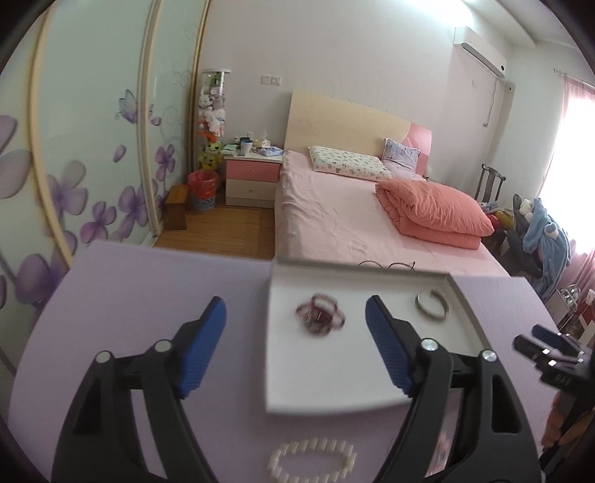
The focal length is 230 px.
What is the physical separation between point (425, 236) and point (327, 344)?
1100 mm

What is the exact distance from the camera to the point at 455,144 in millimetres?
2001

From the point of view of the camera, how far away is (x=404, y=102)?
175.1 cm

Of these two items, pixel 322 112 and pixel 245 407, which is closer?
pixel 245 407

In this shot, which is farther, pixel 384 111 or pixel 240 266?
pixel 384 111

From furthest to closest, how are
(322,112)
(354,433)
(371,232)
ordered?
1. (322,112)
2. (371,232)
3. (354,433)

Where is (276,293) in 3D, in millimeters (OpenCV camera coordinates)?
(-27, 69, 304)

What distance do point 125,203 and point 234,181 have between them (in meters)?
0.948

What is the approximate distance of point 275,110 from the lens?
1776mm

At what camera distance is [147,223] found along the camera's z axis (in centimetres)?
129.9

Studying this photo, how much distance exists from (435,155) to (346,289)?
8.275 ft

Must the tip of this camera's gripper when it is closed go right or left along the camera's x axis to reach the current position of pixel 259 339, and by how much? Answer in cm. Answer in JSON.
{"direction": "left", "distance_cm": 4.3}

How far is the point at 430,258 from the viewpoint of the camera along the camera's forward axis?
100.5 centimetres

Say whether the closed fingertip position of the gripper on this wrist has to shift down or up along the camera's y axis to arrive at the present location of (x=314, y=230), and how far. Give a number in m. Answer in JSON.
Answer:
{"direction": "up", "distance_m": 0.087}

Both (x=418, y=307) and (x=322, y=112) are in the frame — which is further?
(x=322, y=112)

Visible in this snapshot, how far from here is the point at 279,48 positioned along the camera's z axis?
56.21 inches

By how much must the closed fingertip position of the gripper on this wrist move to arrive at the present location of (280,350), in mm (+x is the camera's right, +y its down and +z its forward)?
(-18, 87, 106)

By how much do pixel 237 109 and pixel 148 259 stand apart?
188.8 cm

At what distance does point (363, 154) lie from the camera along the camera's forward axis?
1986mm

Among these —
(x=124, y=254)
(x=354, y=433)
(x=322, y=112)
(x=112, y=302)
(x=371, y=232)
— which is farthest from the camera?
(x=322, y=112)

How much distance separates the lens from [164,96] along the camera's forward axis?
1.111 meters

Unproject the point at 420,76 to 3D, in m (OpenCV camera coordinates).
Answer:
(1.232, -1.654, 1.571)

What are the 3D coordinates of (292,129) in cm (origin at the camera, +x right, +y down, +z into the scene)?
(-4.0, -98.7, 182.1)

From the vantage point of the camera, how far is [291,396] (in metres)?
0.193

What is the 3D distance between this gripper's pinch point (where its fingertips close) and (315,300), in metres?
0.180

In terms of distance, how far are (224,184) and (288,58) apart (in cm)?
128.5

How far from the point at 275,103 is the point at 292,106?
15.8 centimetres
